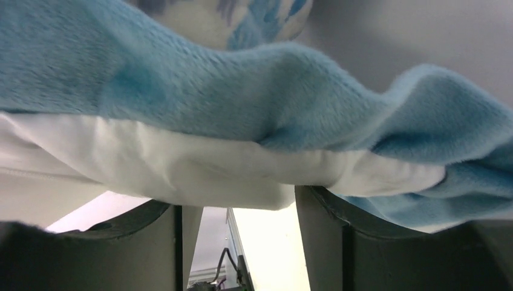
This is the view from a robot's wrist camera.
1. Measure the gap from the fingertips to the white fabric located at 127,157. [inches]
approximately 3.1 in
